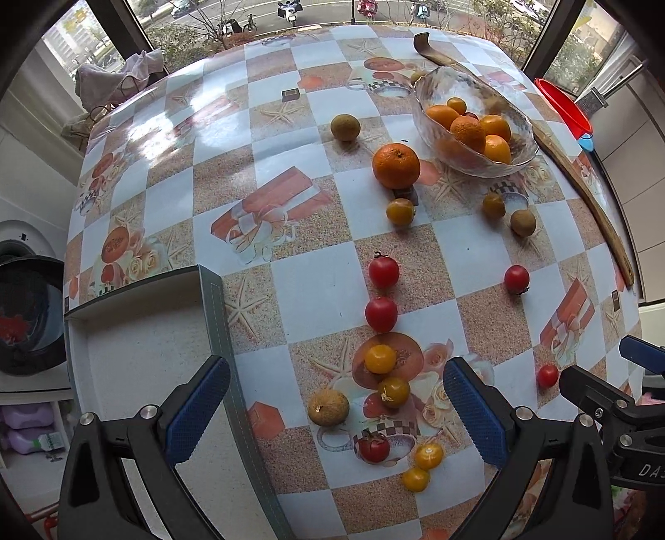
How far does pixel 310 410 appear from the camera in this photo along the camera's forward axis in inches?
6.04

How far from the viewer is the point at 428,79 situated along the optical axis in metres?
0.176

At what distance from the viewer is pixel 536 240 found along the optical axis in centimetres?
18.8

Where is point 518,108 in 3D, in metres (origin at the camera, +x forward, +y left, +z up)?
(0.221, -0.252, 0.241)

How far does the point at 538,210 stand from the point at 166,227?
37.0cm

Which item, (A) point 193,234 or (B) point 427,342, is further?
(A) point 193,234

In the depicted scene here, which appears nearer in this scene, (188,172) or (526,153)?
(526,153)

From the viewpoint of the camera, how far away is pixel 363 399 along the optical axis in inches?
6.77

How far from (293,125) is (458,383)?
0.829 feet

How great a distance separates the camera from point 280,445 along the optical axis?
0.166 m

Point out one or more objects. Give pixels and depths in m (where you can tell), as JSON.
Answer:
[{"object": "red stemmed tomato", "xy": [374, 447], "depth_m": 0.148}, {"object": "glass bowl", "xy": [452, 83]}, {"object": "brown longan", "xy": [328, 407], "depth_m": 0.150}]

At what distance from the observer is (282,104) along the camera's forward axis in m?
0.225

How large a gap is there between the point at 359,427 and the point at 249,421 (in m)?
0.083

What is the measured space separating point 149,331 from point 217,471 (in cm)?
13.6

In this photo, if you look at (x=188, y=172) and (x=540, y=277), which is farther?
(x=188, y=172)

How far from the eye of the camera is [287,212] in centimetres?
20.0

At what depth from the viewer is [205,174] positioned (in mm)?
212

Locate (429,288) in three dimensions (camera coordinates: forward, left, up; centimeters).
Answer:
(18.4, -7.1, -0.4)
